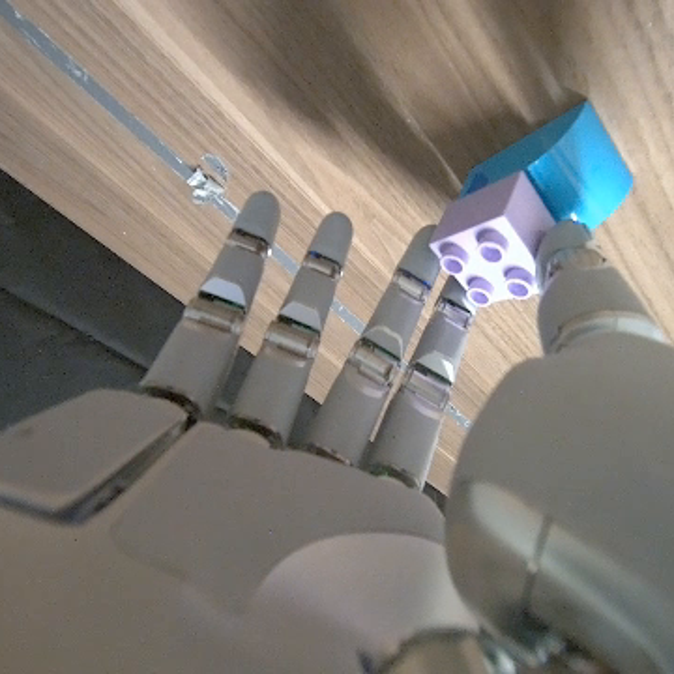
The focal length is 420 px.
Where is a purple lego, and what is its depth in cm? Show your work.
Pixel: (495, 225)
Edge pixels: (472, 193), (524, 296)
Size in pixels = √((524 - 472)² + (296 - 193)²) = 115 px
Physical size ≈ 3.3 cm
Depth = focal length · physical size / size in pixels = 420 · 3.3 / 115 = 12.1 cm
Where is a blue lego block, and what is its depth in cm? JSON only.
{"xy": [570, 160], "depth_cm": 11.9}
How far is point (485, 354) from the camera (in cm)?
27.8
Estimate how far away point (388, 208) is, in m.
0.204
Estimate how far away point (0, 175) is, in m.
0.408
